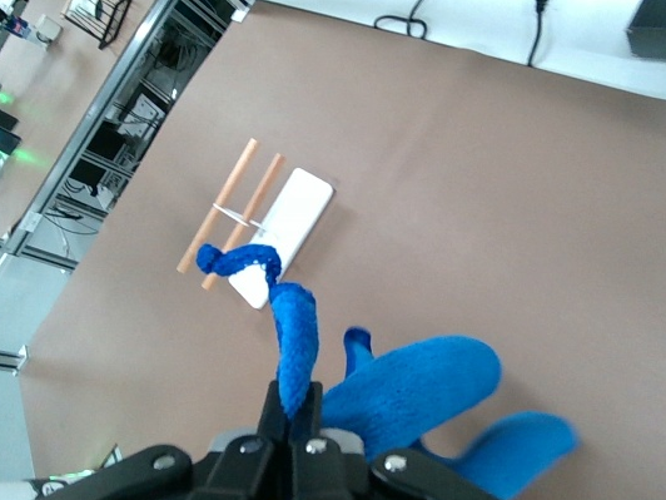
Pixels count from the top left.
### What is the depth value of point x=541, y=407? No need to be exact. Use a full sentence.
The z-distance from the camera to point x=541, y=407 is 51 cm.

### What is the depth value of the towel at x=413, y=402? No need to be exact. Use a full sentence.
The z-distance from the camera to the towel at x=413, y=402 is 18 cm.

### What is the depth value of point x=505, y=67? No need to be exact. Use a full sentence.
The z-distance from the camera to point x=505, y=67 is 68 cm.

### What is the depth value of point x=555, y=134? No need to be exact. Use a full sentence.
The z-distance from the camera to point x=555, y=134 is 60 cm.

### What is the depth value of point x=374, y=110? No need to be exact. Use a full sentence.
The z-distance from the camera to point x=374, y=110 is 81 cm.

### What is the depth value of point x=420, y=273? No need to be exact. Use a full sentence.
The z-distance from the camera to point x=420, y=273 is 65 cm.

